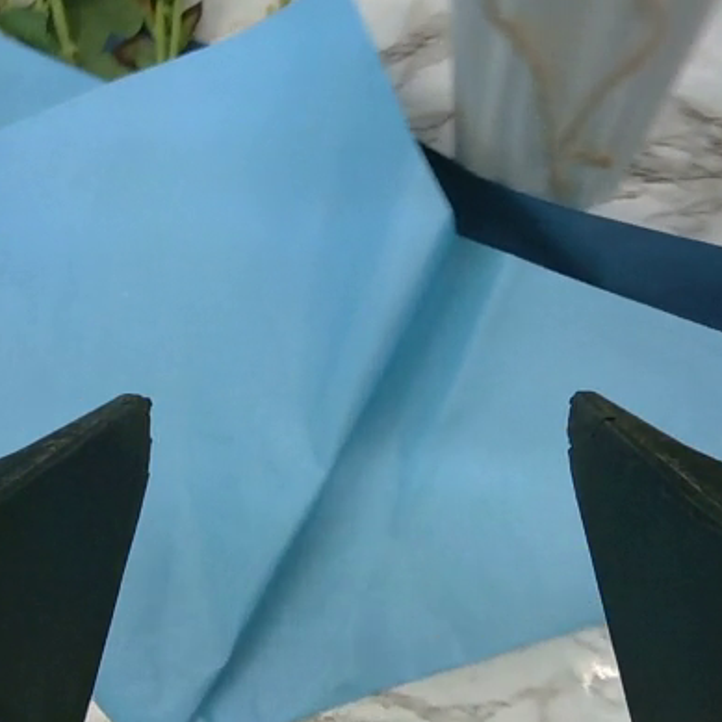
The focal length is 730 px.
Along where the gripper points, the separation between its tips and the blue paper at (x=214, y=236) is 5.7 inches.
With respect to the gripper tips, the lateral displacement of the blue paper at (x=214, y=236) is 2.6 inches left.
